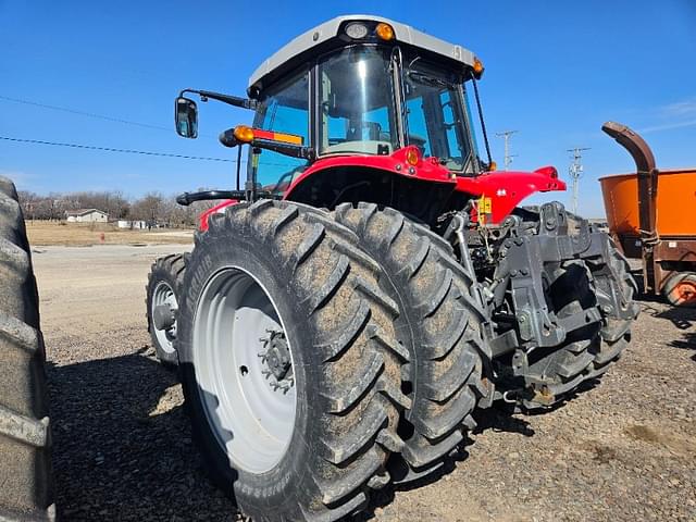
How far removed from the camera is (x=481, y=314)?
2.24 metres

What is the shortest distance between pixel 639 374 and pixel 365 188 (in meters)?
3.29

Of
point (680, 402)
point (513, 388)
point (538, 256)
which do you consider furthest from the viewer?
point (680, 402)

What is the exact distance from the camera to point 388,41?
121 inches

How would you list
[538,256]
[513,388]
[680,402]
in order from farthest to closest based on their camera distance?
[680,402], [513,388], [538,256]

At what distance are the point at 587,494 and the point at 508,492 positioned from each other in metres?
0.42

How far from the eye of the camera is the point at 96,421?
3512mm

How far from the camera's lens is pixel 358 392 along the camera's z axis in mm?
1930

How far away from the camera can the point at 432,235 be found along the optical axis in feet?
8.13

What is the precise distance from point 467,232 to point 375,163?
748mm

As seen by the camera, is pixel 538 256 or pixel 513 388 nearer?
pixel 538 256

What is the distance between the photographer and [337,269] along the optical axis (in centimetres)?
203

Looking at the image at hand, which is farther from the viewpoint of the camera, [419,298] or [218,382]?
[218,382]

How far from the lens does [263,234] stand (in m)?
2.29

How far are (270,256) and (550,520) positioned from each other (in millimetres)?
1877

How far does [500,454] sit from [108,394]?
3.17 meters

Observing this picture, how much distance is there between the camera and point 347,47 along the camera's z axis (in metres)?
3.19

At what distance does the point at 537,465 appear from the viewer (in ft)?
9.39

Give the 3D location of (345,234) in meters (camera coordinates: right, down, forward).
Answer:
(-0.01, -0.12, 2.22)

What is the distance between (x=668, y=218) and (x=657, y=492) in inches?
262

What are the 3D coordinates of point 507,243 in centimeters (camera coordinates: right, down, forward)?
(88, -10, 267)

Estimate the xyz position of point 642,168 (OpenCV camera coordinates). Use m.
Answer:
(4.52, -1.43, 7.41)

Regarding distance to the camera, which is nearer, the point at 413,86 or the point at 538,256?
the point at 538,256
